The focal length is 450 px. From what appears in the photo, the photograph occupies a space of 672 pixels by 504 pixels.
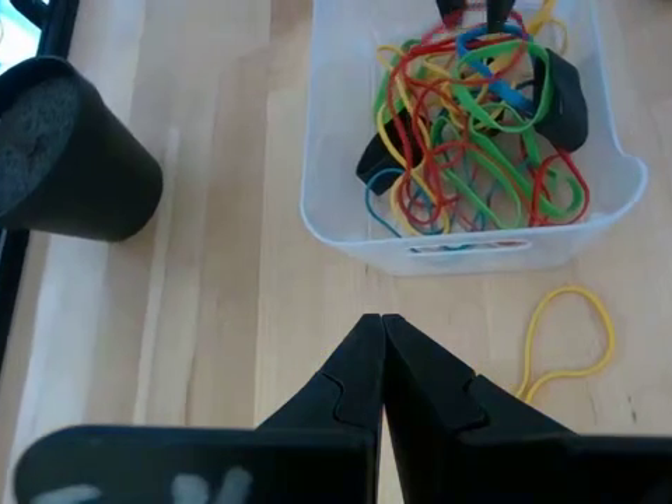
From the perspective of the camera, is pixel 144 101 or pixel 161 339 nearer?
pixel 161 339

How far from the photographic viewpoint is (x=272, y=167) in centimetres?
32.9

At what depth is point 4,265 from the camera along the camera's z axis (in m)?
0.389

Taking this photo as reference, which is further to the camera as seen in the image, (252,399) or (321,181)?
(321,181)

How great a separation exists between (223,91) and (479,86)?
212 mm

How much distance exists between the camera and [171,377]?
11.98 inches

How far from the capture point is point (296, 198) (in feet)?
1.034

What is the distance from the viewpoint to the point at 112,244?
36.2 cm

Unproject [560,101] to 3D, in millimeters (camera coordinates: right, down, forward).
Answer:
(113, -76, 230)

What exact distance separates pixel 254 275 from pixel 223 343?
1.96 inches

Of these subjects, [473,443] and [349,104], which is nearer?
[473,443]

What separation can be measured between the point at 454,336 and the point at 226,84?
0.888 feet

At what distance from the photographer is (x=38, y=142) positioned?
300 mm

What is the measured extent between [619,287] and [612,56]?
0.138 m

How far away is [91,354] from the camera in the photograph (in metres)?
0.335

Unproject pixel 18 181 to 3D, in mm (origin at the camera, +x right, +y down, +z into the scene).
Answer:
(-211, -47, 294)

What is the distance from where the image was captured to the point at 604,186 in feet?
0.803
